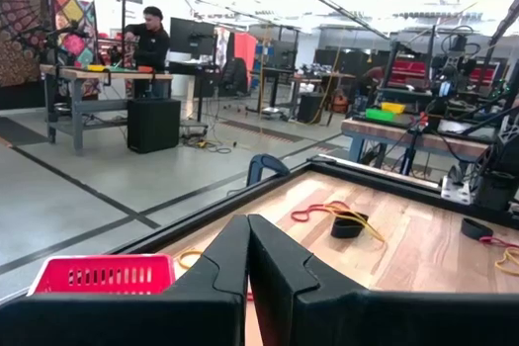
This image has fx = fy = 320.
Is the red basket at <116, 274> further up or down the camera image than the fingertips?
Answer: down
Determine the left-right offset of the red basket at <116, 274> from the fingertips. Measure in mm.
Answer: 106mm to the left
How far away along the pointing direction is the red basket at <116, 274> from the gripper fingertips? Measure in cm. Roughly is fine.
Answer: 15cm
